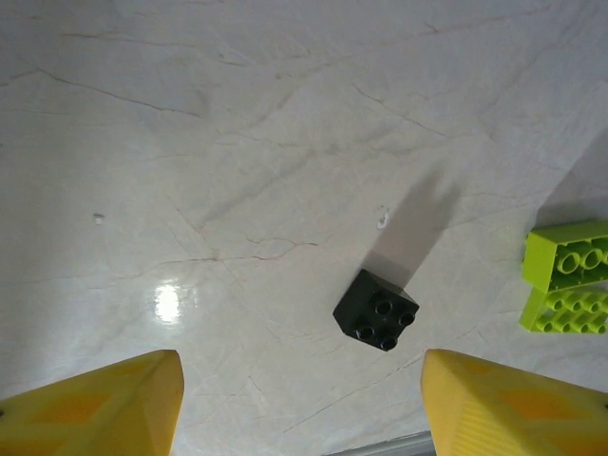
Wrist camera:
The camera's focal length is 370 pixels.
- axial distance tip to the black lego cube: 0.08 m
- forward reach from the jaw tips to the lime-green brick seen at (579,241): 0.12 m
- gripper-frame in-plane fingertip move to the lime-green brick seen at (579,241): Right by 0.16 m / down by 0.03 m
